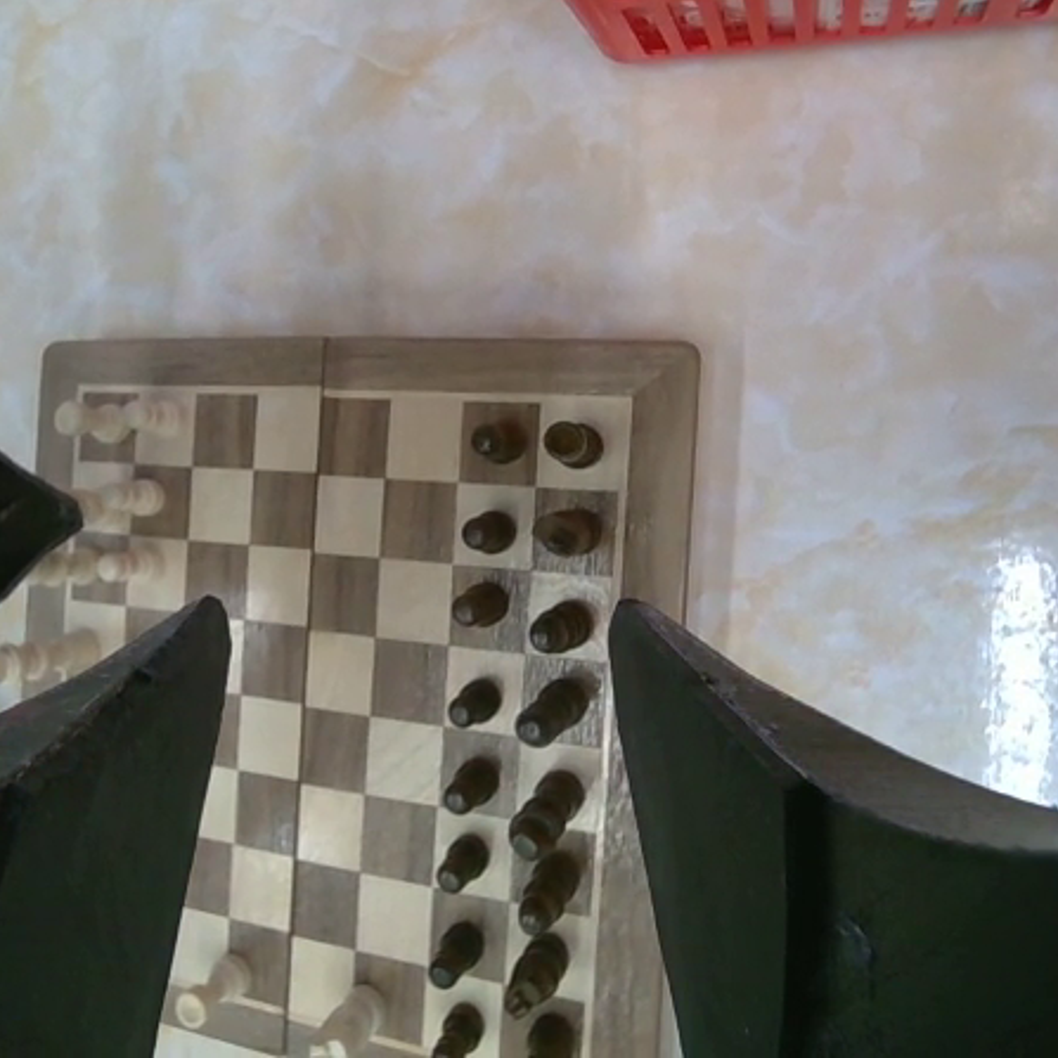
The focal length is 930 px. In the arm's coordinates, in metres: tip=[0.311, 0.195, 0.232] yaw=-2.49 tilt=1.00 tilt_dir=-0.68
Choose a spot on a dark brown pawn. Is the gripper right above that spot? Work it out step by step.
Dark brown pawn: at (467, 857)
Going straight down, the gripper lands at: (625, 598)
Error right in the image ≈ -0.052 m
Error up in the image ≈ -0.093 m
Image right, in the arm's axes = (cos(yaw), sin(yaw)) = (cos(-2.49), sin(-2.49)) = (-0.795, -0.606)
Image up, in the arm's axes = (-sin(yaw), cos(yaw)) = (0.606, -0.795)
Move = error right × image right + error up × image up = -0.052 × (-0.795, -0.606) + (-0.093) × (0.606, -0.795) = (-0.015, 0.105) m
Target = tip + move = (0.311, 0.195) + (-0.015, 0.105) = (0.296, 0.300) m
Distance to move = √((-0.015)² + 0.105²) = 0.106 m
Lined up (within 0.02 m)? 0.106 ≥ 0.02, so no
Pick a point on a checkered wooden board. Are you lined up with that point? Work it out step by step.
Checkered wooden board: at (325, 479)
Going straight down, the gripper lands at: (625, 598)
Error right in the image ≈ -0.112 m
Error up in the image ≈ 0.046 m
Image right, in the arm's axes = (cos(yaw), sin(yaw)) = (cos(-2.49), sin(-2.49)) = (-0.795, -0.606)
Image up, in the arm's axes = (-sin(yaw), cos(yaw)) = (0.606, -0.795)
Move = error right × image right + error up × image up = -0.112 × (-0.795, -0.606) + 0.046 × (0.606, -0.795) = (0.117, 0.031) m
Target = tip + move = (0.311, 0.195) + (0.117, 0.031) = (0.428, 0.226) m
Distance to move = √(0.117² + 0.031²) = 0.121 m
Lined up (within 0.02 m)? 0.121 ≥ 0.02, so no
